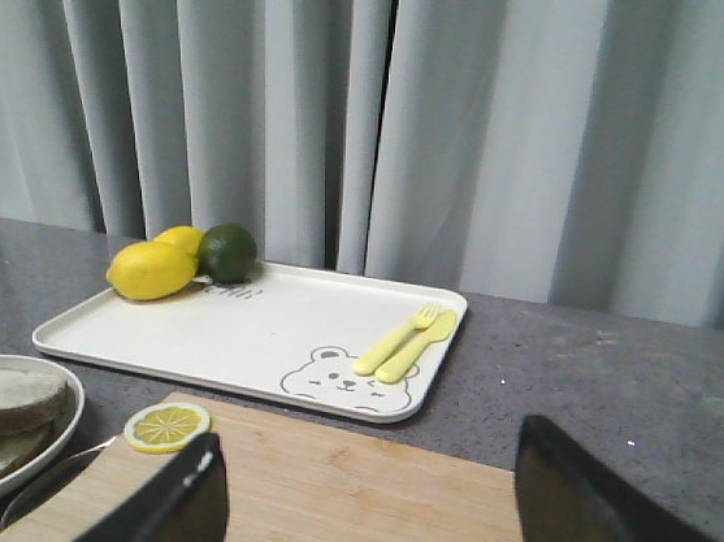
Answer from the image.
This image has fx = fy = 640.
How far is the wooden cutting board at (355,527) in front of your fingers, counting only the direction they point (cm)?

21.3 cm

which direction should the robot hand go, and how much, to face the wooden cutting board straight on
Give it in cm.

left by 1.0 cm and down by 19.2 cm

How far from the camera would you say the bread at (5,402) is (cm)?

43.4 cm

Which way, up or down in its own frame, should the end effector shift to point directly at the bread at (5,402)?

down

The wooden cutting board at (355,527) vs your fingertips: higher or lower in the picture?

lower

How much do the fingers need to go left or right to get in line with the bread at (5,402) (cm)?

left by 24.6 cm

